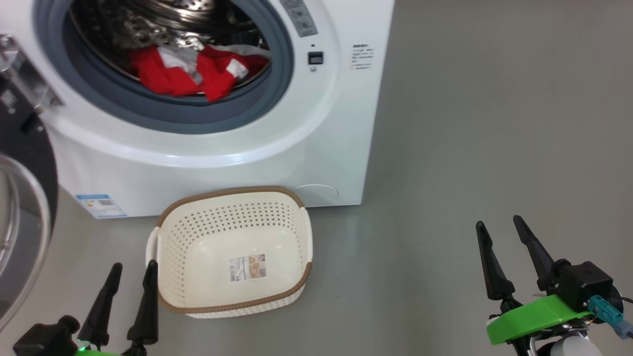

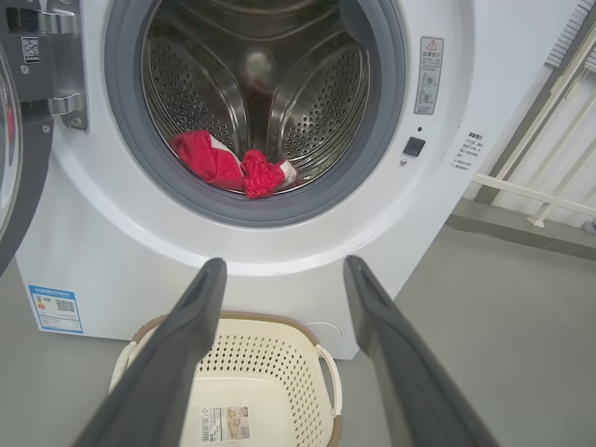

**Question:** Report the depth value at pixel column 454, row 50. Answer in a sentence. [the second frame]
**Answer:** Pixel column 454, row 50 has a depth from the camera of 33.7 centimetres.

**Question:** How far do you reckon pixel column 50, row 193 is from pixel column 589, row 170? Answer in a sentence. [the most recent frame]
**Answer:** In the real scene, pixel column 50, row 193 and pixel column 589, row 170 are separated by 198.8 centimetres, point to point.

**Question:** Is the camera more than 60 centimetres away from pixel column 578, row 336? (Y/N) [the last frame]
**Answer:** Y

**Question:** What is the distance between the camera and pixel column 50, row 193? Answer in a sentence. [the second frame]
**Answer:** In camera coordinates, pixel column 50, row 193 has a depth of 35.2 centimetres.

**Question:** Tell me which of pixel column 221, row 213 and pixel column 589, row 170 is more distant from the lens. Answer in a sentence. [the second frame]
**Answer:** In terms of distance to the camera, between pixel column 221, row 213 and pixel column 589, row 170 the larger belongs to pixel column 589, row 170.

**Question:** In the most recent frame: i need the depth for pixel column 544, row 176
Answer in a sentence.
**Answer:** Pixel column 544, row 176 is at a depth of 147.1 centimetres.

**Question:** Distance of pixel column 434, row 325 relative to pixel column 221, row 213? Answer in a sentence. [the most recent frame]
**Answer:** The distance of pixel column 221, row 213 from pixel column 434, row 325 is about 70.3 centimetres.

